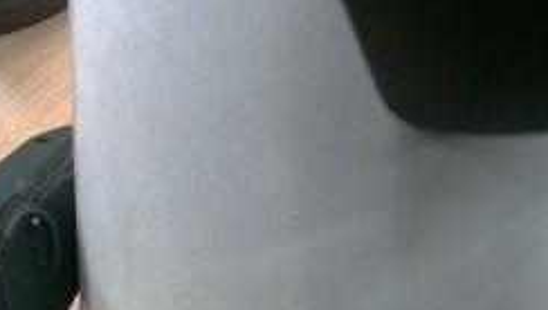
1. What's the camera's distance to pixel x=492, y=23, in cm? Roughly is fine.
~4 centimetres.
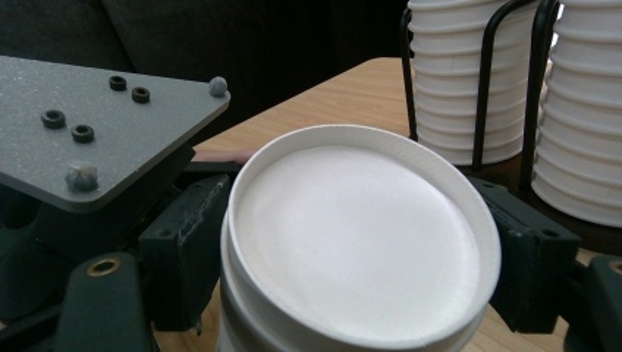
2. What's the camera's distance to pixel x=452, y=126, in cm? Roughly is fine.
~24 centimetres.
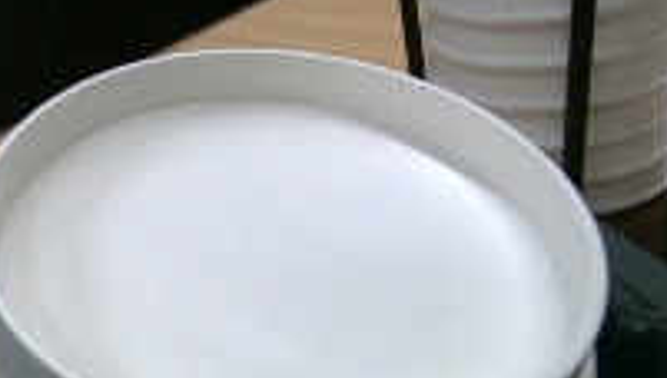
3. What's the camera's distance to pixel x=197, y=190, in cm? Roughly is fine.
~8 centimetres.
